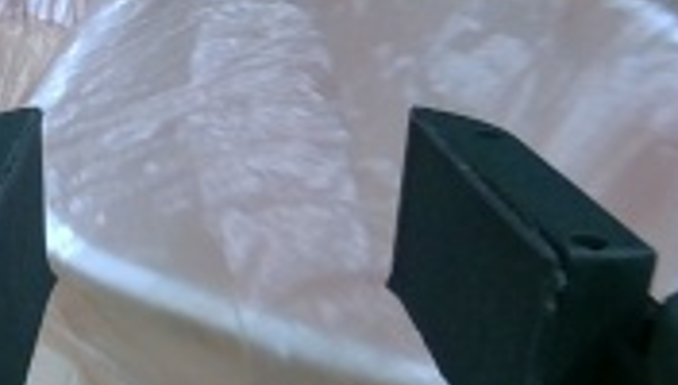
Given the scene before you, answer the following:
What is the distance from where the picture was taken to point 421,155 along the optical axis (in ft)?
0.34

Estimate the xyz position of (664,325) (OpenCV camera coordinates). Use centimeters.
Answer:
(2.6, 1.1, 7.8)

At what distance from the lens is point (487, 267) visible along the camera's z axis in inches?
3.53

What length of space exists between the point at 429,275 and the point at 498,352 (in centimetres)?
1.6

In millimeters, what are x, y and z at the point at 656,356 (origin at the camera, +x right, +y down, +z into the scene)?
(26, 14, 78)

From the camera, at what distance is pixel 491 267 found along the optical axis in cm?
8.9

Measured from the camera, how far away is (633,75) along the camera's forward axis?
0.637 feet

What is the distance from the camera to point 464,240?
0.308 ft

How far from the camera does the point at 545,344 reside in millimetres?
81

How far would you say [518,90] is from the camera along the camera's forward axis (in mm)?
197

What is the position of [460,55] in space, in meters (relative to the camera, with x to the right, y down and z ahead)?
(0.026, -0.031, 0.199)

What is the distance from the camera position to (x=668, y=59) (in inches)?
7.64

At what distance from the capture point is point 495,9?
0.666 feet
